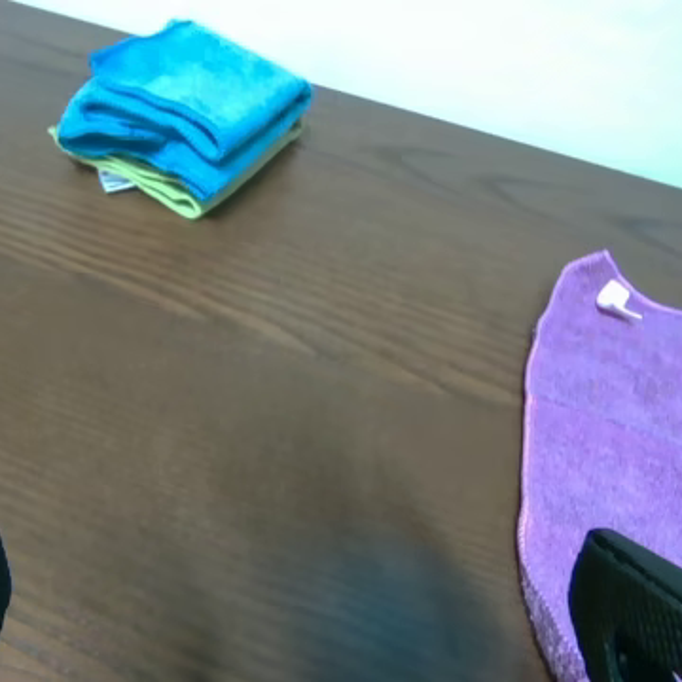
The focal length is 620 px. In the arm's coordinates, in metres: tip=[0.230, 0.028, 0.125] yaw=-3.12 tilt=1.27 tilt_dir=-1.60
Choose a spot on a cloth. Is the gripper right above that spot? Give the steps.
Cloth: pixel (186, 105)
Spot straight below the gripper: below the picture
Gap right in the picture ≈ -0.047 m
Gap up in the picture ≈ 0.301 m
Picture right, in the arm's axes = (cos(yaw), sin(yaw)) = (cos(-3.12), sin(-3.12)) = (-1.000, -0.022)
Picture up, in the arm's axes = (-sin(yaw), cos(yaw)) = (0.022, -1.000)
Move = gap right × picture right + gap up × picture up = -0.047 × (-1.000, -0.022) + 0.301 × (0.022, -1.000) = (0.054, -0.300) m
Goal = tip + move = (0.230, 0.028) + (0.054, -0.300) = (0.284, -0.272) m
Length of the move = √(0.054² + (-0.300)²) = 0.305 m
Lined up (within 0.02 m)? 0.305 ≥ 0.02, so no
